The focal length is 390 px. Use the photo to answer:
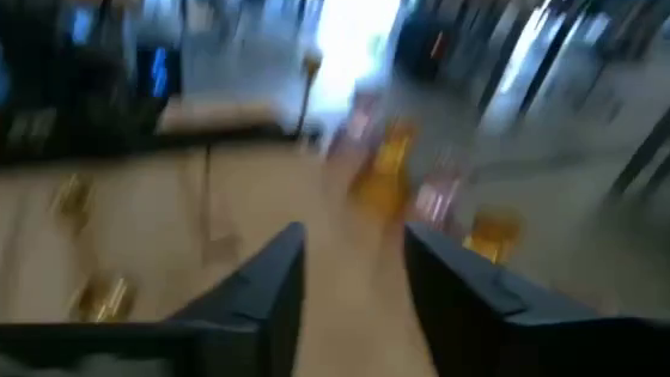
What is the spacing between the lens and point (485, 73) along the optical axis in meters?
3.28

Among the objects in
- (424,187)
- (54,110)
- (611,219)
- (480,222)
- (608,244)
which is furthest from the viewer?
(611,219)

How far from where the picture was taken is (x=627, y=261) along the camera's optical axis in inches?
80.19

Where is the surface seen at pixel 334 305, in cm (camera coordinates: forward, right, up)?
(31.4, -0.1, -9.4)

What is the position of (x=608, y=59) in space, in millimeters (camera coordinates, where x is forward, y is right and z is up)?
(3587, 2538, 1200)

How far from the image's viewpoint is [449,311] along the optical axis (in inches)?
3.09

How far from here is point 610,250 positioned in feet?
6.85

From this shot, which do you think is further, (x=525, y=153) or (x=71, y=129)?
(x=525, y=153)

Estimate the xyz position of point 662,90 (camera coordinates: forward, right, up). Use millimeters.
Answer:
(3748, 3158, 947)

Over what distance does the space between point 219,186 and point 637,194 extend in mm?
3086

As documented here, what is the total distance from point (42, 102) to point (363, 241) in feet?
1.30

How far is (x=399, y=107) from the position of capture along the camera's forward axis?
3.19 meters

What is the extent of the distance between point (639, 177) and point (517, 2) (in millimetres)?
1643

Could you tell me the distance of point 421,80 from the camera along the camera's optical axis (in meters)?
3.57

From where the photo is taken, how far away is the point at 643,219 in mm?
2390

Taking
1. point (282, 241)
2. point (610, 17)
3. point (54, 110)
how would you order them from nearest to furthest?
point (282, 241) < point (54, 110) < point (610, 17)

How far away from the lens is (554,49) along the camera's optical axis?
10.966 feet

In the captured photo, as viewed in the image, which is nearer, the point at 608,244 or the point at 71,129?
the point at 71,129

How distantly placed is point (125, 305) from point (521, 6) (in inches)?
143.66

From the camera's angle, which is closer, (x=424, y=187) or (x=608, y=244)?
(x=424, y=187)

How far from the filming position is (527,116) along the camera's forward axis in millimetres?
3475

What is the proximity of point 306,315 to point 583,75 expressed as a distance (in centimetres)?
433.2

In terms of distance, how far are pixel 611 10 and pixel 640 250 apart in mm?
2372
